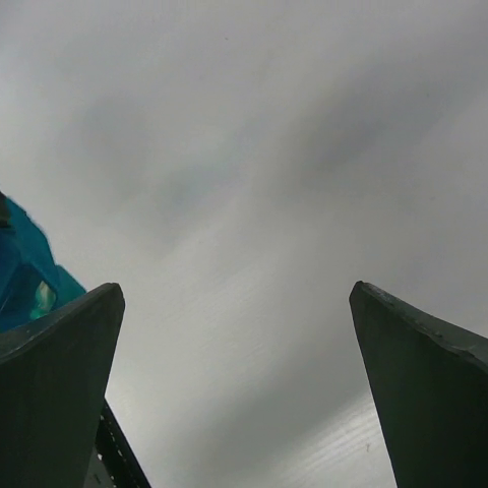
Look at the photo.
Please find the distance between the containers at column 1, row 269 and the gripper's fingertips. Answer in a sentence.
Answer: The distance separating the containers at column 1, row 269 from the fingertips is 120 mm.
